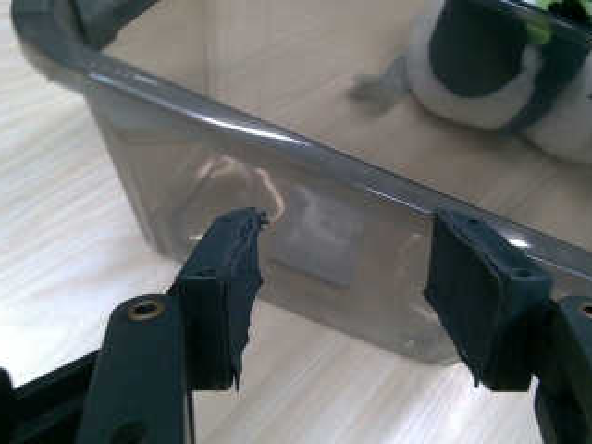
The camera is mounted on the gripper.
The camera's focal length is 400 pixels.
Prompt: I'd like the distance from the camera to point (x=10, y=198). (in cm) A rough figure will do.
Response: I'd estimate 23 centimetres.

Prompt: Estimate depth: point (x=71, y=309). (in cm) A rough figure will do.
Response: 20 centimetres.

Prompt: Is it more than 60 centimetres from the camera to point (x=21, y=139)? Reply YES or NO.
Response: NO.

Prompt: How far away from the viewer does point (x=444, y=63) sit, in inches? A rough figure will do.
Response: It's roughly 12 inches from the lens.

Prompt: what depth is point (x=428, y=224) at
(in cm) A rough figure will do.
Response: Depth: 11 centimetres.

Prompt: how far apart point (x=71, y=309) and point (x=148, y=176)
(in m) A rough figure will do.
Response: I'd say 0.08 metres.

